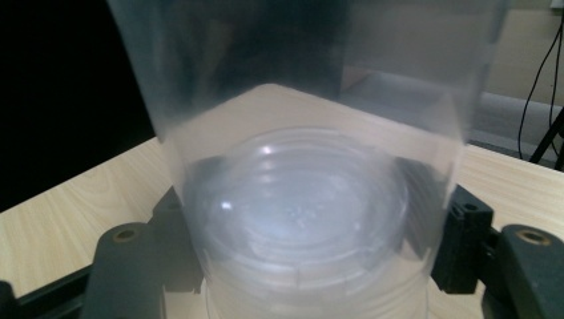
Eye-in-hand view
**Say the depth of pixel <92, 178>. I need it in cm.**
The depth is 39.3cm.

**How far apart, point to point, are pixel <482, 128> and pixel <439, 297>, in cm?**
That's roughly 144.6cm.

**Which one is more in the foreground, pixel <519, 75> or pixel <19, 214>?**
Pixel <19, 214> is in front.

